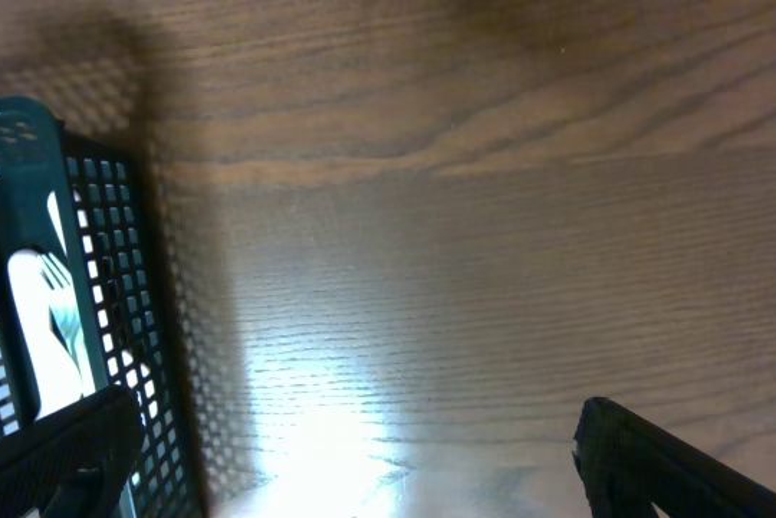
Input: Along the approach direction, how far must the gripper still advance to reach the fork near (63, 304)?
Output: About 17.7 centimetres.
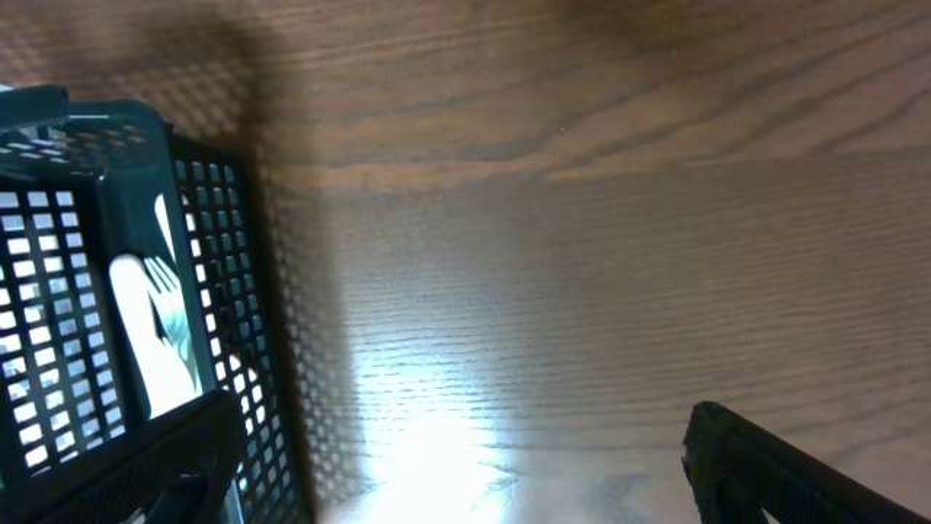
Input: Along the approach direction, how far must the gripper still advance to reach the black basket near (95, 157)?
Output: About 18.5 centimetres.
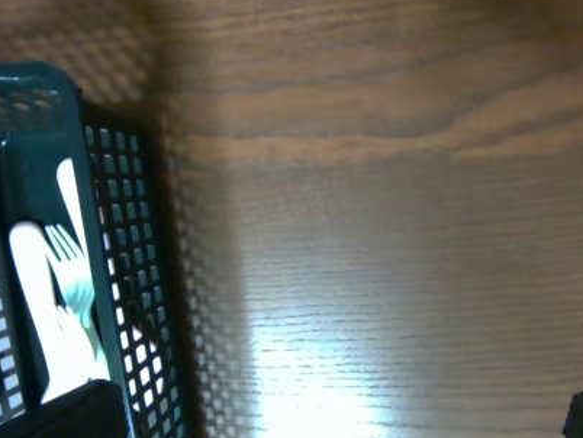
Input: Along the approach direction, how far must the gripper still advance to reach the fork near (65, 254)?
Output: About 18.6 centimetres.
